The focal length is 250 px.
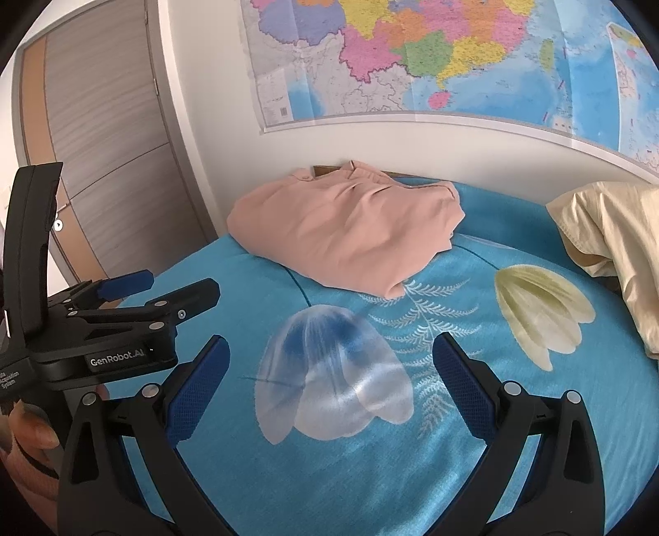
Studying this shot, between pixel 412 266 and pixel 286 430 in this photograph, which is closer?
pixel 286 430

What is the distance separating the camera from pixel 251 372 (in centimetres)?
21.1

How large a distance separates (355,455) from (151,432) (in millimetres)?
139

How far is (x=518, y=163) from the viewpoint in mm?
246

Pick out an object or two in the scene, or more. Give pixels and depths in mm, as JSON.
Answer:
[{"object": "bed", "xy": [549, 254], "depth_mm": 237}]

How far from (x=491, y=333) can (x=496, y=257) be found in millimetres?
110

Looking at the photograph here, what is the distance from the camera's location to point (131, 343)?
75 millimetres

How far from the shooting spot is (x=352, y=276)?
0.793 ft

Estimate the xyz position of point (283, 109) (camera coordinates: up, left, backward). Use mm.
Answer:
(360, 104, -478)

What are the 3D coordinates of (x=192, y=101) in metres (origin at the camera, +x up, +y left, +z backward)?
(0.692, 0.559, -0.748)

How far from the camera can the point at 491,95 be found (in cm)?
21.6

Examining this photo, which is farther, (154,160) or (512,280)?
(154,160)

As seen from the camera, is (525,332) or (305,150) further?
(305,150)

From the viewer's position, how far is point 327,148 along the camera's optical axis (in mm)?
472

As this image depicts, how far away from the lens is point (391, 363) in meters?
0.191

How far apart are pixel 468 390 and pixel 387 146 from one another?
401 millimetres

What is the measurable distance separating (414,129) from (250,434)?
0.429 m

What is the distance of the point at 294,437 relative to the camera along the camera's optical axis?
0.516 ft
